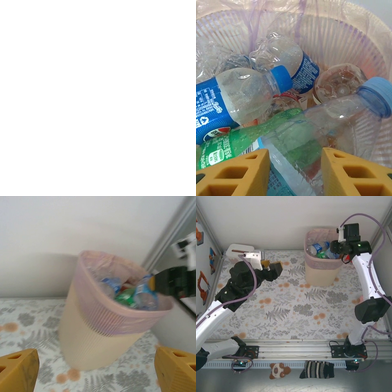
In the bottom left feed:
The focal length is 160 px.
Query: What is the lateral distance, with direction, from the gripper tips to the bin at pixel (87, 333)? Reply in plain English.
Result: 1.9 cm left to line up with the bin at pixel (87, 333).
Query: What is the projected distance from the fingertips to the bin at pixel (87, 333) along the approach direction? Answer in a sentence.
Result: It's 25.6 cm.
